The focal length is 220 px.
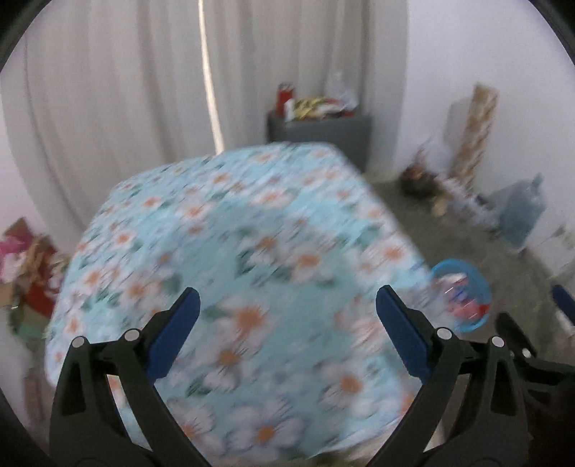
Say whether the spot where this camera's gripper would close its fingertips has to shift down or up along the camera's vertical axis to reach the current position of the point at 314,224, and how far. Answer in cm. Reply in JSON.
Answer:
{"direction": "up", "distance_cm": 4.1}

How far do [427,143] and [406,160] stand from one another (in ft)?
0.657

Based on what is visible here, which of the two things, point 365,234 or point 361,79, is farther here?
point 361,79

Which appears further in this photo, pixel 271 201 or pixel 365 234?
pixel 271 201

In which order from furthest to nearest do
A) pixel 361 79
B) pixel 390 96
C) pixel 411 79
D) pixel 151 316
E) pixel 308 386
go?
pixel 361 79
pixel 390 96
pixel 411 79
pixel 151 316
pixel 308 386

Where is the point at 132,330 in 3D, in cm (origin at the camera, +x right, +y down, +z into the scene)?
(-6.0, 3.9, 6.2)

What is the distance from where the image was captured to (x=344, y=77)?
1.174 meters

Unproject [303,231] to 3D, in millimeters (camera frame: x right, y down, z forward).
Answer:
(20, 3, 310)

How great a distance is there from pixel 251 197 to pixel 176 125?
0.903 meters

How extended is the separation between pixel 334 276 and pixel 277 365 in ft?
0.402

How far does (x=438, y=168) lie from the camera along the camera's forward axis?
1.203m

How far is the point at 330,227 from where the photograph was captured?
323 mm

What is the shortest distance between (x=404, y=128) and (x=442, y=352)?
1.393 meters

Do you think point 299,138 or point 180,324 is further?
point 299,138

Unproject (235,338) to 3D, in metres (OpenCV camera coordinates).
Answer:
(-0.055, 0.112, 0.201)

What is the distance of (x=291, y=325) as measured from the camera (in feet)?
0.694

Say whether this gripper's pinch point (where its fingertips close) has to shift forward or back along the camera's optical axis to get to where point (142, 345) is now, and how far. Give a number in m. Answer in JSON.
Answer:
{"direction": "back", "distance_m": 0.072}

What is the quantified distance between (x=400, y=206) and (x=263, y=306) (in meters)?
1.116

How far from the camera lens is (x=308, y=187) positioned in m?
0.401

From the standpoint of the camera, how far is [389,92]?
1030 millimetres

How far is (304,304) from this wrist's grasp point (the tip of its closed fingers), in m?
0.110

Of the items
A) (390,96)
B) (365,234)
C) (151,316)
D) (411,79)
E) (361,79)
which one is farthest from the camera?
(361,79)

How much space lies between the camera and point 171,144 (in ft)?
3.308

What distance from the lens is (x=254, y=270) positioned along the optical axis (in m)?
0.264

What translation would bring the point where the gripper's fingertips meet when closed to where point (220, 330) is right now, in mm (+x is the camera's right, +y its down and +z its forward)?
(-72, 72, 76)

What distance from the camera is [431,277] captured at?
0.251m

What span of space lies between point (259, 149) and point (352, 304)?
0.442m
